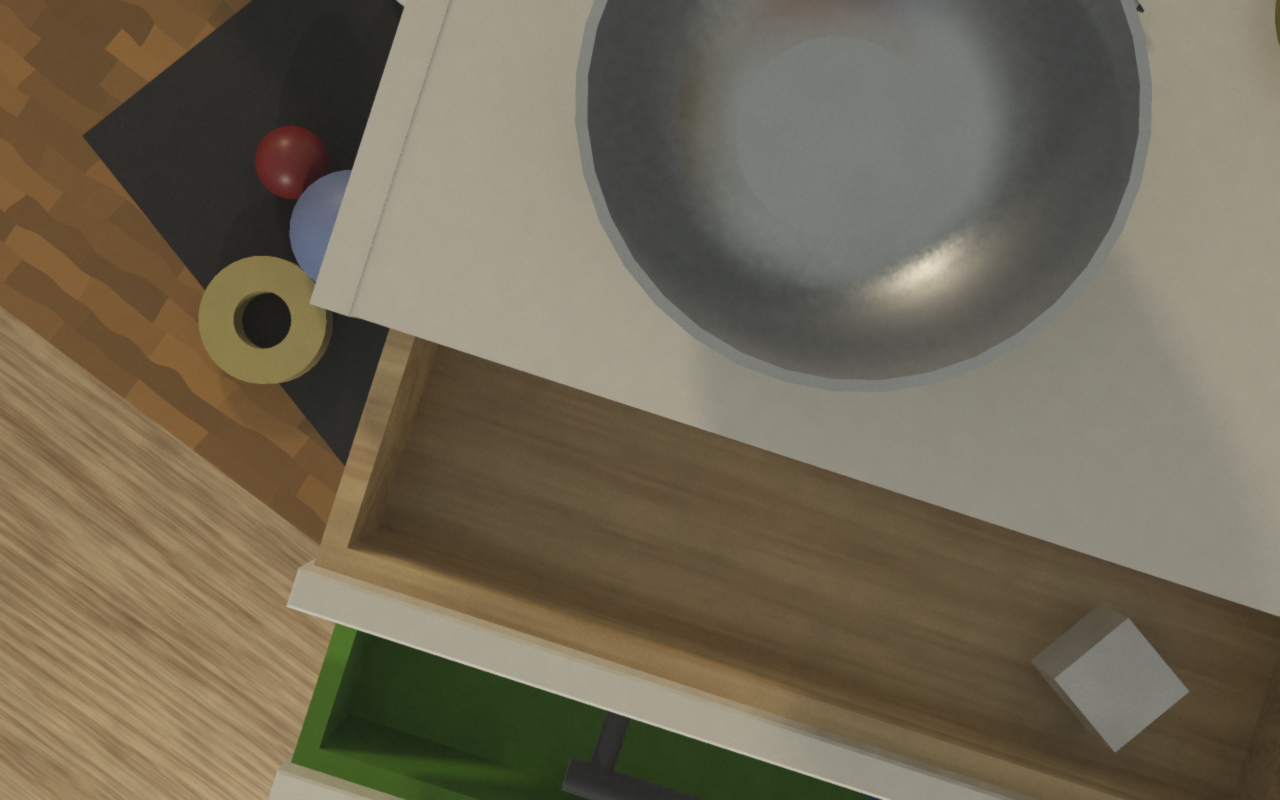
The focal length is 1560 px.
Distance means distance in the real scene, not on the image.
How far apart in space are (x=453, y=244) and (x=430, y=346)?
73 mm

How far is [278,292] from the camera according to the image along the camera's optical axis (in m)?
0.861

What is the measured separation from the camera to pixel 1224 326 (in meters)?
0.442

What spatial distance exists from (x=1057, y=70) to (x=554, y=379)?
16.0cm

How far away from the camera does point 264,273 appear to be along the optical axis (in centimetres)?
86.1

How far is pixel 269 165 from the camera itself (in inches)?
33.12

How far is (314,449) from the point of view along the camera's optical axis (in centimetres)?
88.2

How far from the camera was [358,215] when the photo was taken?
441 millimetres

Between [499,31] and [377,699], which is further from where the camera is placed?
[377,699]

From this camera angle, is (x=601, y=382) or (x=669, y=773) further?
(x=669, y=773)

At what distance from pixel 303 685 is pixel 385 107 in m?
1.197

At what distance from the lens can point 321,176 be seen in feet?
2.801

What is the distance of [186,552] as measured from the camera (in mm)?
1547

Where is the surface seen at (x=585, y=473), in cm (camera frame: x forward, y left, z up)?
(52.5, 1.8, -2.5)

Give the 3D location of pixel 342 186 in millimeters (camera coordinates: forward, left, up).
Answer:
(820, 156, 112)

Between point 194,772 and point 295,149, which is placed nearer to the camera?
point 295,149

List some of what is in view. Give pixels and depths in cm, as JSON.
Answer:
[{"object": "block", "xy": [1109, 676], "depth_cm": 49.5}]

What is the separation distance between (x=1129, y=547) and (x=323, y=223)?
0.498m
